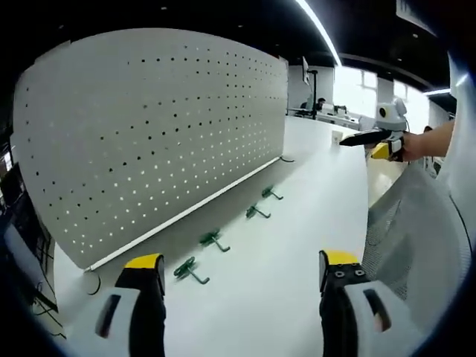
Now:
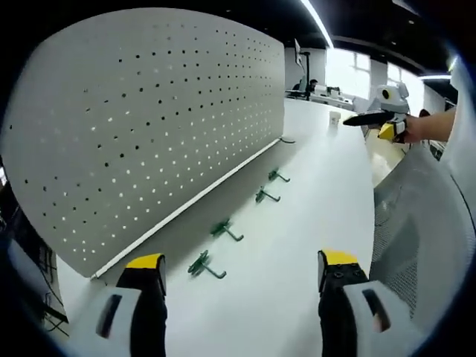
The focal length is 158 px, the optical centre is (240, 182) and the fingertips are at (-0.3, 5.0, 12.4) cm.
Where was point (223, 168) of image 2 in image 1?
[219, 183]
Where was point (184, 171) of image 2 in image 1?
[180, 183]
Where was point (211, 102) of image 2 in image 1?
[210, 120]
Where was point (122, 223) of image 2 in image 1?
[120, 224]
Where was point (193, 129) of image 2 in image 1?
[191, 145]
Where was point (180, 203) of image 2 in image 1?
[175, 212]
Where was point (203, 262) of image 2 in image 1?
[188, 268]
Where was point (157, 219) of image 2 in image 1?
[152, 224]
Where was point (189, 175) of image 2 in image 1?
[185, 187]
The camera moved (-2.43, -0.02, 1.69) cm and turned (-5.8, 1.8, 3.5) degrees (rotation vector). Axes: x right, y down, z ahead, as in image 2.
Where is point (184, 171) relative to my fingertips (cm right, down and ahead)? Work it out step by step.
In image 1: (180, 183)
Lens distortion: small
With the camera's turn undone = (180, 183) rotated by (5.8, -1.8, -3.5) degrees = (174, 171)
Shift in x = 174 − 184 = -10 px
Pixels from centre = 174 − 240 = -66 px
Depth = (focal length × move right − pixels from centre × move ahead) ÷ shift = (158 × (-2.43) − (-66) × 1.69) ÷ (-10) = (-383.94 − (-111.54)) ÷ (-10) = -272.4 ÷ (-10) = 27.2 cm
Right of the camera ≈ -10.2 cm
Down from the camera ≈ -1.9 cm
From the fingertips = (right, down, depth) − fingertips = (-10.2, -1.9, 27.2) − (-0.3, 5.0, 12.4) = (-9.9, -6.9, 14.8) cm
Is that point where the fingertips would close? no
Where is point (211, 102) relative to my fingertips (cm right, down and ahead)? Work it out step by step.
In image 1: (210, 120)
Lens distortion: small
With the camera's turn undone = (210, 120) rotated by (5.8, -1.8, -3.5) degrees = (199, 102)
Shift in x = 199 − 211 = -12 px
Pixels from centre = 199 − 240 = -41 px
Depth = (focal length × move right − pixels from centre × move ahead) ÷ shift = (158 × (-2.43) − (-41) × 1.69) ÷ (-12) = (-383.94 − (-69.29)) ÷ (-12) = -314.65 ÷ (-12) = 26.2 cm
Right of the camera ≈ -5.4 cm
Down from the camera ≈ -14.8 cm
From the fingertips = (right, down, depth) − fingertips = (-5.4, -14.8, 26.2) − (-0.3, 5.0, 12.4) = (-5.1, -19.8, 13.8) cm
Is that point where the fingertips would close? no
